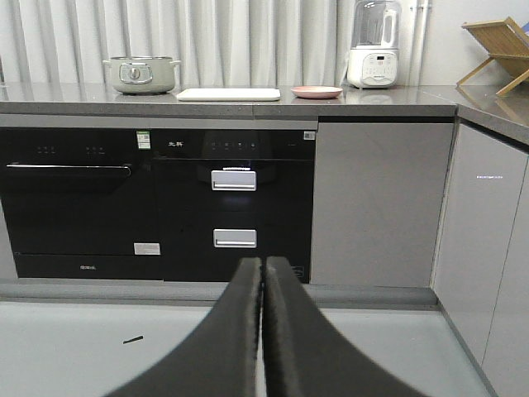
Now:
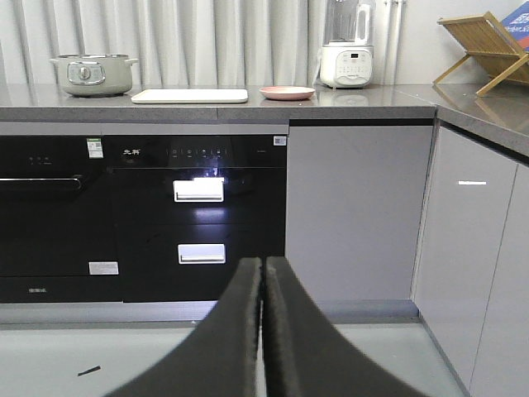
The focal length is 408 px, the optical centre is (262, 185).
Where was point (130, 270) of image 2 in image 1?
[170, 251]
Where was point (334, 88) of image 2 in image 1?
[360, 88]
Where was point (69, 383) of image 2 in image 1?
[115, 349]
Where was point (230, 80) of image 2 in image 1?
[262, 80]
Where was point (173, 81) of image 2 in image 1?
[209, 81]
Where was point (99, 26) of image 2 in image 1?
[144, 30]
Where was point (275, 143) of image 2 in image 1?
[305, 138]
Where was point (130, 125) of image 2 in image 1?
[175, 119]
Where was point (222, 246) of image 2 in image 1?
[254, 231]
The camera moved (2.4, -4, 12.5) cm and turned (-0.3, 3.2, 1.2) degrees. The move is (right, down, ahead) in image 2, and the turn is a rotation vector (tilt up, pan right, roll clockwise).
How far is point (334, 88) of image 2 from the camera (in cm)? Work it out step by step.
In image 1: (360, 88)
Lens distortion: small
With the camera's turn undone = (360, 88) rotated by (0.3, -3.2, -1.2) degrees = (334, 85)
Shift in y = 85 - 88 = -3 px, too small to triangulate
Estimated depth ≈ 169.6 cm
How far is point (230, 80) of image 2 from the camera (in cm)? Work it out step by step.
In image 1: (262, 80)
Lens distortion: small
With the camera's turn undone = (262, 80) rotated by (0.3, -3.2, -1.2) degrees = (237, 78)
Shift in x = 237 - 230 = 7 px, too small to triangulate
Estimated depth ≈ 186.0 cm
